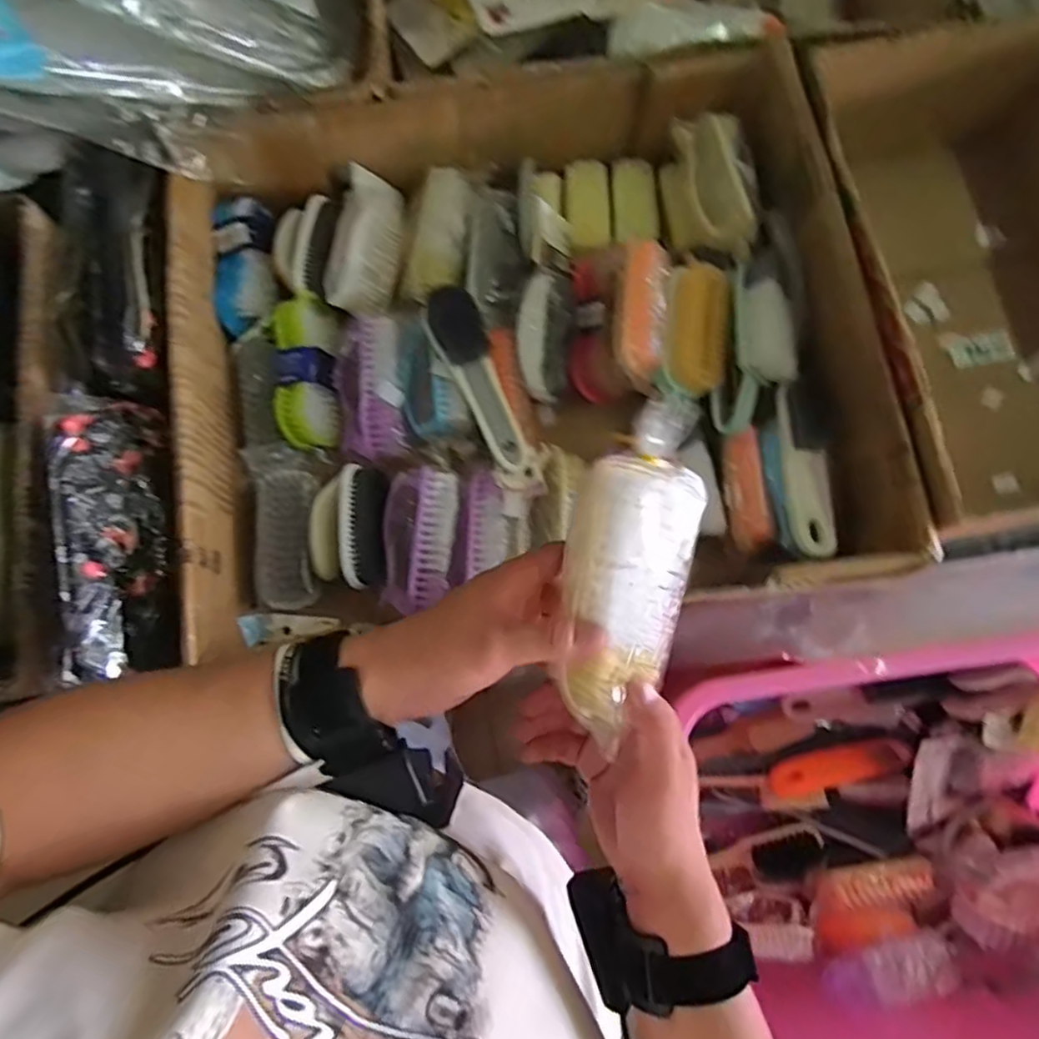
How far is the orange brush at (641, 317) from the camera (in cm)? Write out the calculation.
Edge pixels: (650, 240), (634, 388)
Actual size parallel to the image plane ~ 13.3 cm
Size in pixels = sqrt((650 - 634)**2 + (388 - 240)**2) = 149 px
Focal length ~ 650 px
Distance from the camera = focal length * actual size / size in pixels = 650 * 13.3 / 149 = 58.0 cm
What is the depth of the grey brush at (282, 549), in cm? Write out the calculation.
Edge pixels: (286, 469), (287, 612)
Actual size parallel to the image plane ~ 13.3 cm
Size in pixels = sqrt((287 - 286)**2 + (612 - 469)**2) = 143 px
Distance from the camera = focal length * actual size / size in pixels = 650 * 13.3 / 143 = 60.5 cm
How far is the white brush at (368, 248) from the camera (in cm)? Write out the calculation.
Edge pixels: (380, 177), (350, 314)
Actual size parallel to the image plane ~ 14.1 cm
Size in pixels = sqrt((380 - 350)**2 + (314 - 177)**2) = 140 px
Distance from the camera = focal length * actual size / size in pixels = 650 * 14.1 / 140 = 65.5 cm
